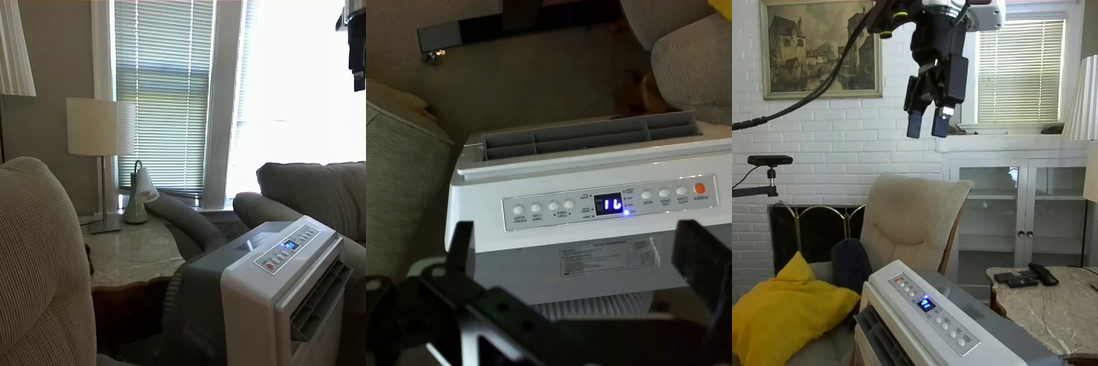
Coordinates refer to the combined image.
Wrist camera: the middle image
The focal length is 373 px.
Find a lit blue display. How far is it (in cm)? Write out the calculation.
Position in the image: (608, 204)
Endpoints: (595, 205), (622, 202)
Size in pixels = √((622 - 595)² + (205 - 202)²) = 27 px
True size ≈ 3.9 cm
Depth = focal length × true size / size in pixels = 373 × 3.9 / 27 = 53.9 cm
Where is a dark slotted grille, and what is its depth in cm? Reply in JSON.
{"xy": [591, 138], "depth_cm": 59.8}
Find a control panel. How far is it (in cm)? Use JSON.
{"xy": [578, 216], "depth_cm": 53.9}
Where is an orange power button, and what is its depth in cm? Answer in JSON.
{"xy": [698, 188], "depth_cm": 53.7}
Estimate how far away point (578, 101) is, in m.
1.31
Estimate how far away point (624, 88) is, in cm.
130.6
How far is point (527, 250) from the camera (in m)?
0.55
